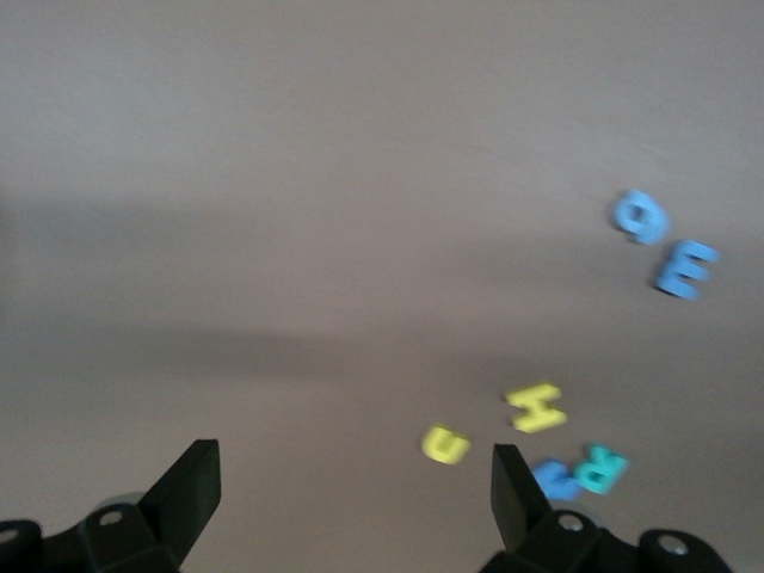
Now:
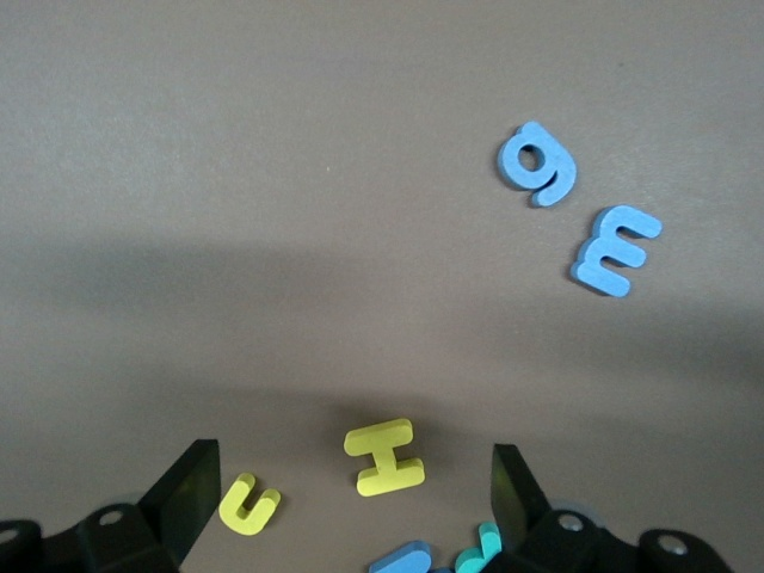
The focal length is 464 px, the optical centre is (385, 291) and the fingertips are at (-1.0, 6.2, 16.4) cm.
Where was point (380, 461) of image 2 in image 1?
[531, 408]
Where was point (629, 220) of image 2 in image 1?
[698, 251]
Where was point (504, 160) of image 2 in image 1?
[620, 216]
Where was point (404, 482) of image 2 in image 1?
[551, 422]
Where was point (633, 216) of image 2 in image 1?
[700, 249]
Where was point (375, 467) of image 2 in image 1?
[527, 411]
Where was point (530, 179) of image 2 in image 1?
[635, 227]
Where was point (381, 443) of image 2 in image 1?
[531, 397]
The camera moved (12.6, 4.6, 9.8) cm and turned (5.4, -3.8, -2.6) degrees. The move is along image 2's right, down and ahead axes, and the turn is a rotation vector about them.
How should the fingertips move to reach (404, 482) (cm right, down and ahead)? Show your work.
Match in image 1: (551, 422)
Lens distortion: small
Without the rotation = (551, 422) rotated by (-5.4, 3.8, 2.6) degrees = (585, 484)
Shift in x = 585 - 404 = 181 px
Pixels from centre = 585 - 385 = 200 px
Depth = (focal length × move right - pixels from centre × move ahead) / shift = (464 × 12.6 - 200 × 9.8) / 181 = (5846.4 - 1960) / 181 = 3886.4 / 181 = 21.5 cm
Right of the camera = (x - centre x) × depth / focal length = (404 - 385) × 21.5 / 464 = 0.9 cm
Down from the camera = (y - centre y) × depth / focal length = (482 - 291) × 21.5 / 464 = 8.9 cm
Offset = (right, down, depth) - fingertips = (0.9, 8.9, 21.5) - (-1.0, 6.2, 16.4) = (1.9, 2.7, 5.1) cm
Would the fingertips close on that exact spot? no
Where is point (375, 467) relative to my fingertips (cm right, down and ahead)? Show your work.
Match in image 1: (527, 411)
Lens distortion: small
Without the rotation = (527, 411) rotated by (-5.4, 3.8, 2.6) degrees = (559, 470)
Shift in x = 559 - 375 = 184 px
Pixels from centre = 559 - 385 = 174 px
Depth = (focal length × move right - pixels from centre × move ahead) / shift = (464 × 12.6 - 174 × 9.8) / 184 = (5846.4 - 1705.2) / 184 = 4141.2 / 184 = 22.5 cm
Right of the camera = (x - centre x) × depth / focal length = (375 - 385) × 22.5 / 464 = -0.5 cm
Down from the camera = (y - centre y) × depth / focal length = (467 - 291) × 22.5 / 464 = 8.5 cm
Offset = (right, down, depth) - fingertips = (-0.5, 8.5, 22.5) - (-1.0, 6.2, 16.4) = (0.5, 2.3, 6.1) cm
Would the fingertips close on that exact spot? no
